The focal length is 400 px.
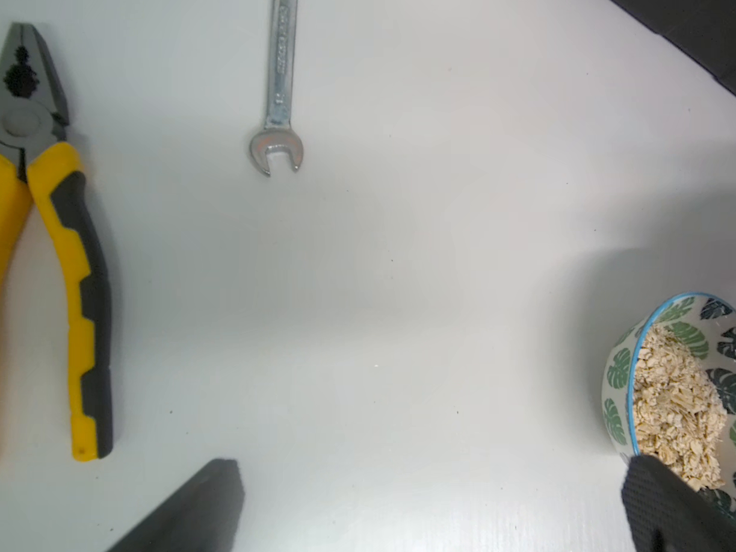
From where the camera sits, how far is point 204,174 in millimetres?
217

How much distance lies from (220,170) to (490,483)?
0.709 ft

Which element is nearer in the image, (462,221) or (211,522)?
(211,522)

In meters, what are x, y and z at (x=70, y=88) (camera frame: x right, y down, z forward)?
(-0.138, -0.084, 0.209)

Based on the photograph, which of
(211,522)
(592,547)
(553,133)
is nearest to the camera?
(211,522)

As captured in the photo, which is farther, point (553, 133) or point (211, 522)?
point (553, 133)

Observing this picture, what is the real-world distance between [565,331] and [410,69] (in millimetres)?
189

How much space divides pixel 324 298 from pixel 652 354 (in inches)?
7.79

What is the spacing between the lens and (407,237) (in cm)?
23.6

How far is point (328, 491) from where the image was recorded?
8.33 inches

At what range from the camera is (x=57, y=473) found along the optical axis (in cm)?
19.1

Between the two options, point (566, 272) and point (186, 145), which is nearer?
point (186, 145)

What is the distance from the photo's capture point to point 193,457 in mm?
202

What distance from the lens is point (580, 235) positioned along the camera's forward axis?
264 mm

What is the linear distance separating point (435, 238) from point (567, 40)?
19.5cm

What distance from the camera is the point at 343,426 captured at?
0.711 feet

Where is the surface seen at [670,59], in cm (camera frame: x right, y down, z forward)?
(26.8, -18.0, 30.9)

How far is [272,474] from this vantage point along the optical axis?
0.207m

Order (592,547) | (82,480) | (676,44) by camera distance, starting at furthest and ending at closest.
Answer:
(676,44) → (592,547) → (82,480)

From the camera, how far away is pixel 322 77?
23.7cm

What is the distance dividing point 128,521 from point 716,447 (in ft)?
1.045

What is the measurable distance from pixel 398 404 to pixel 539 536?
0.112 metres

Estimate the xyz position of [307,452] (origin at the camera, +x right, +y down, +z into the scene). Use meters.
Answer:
(-0.027, 0.080, 0.212)
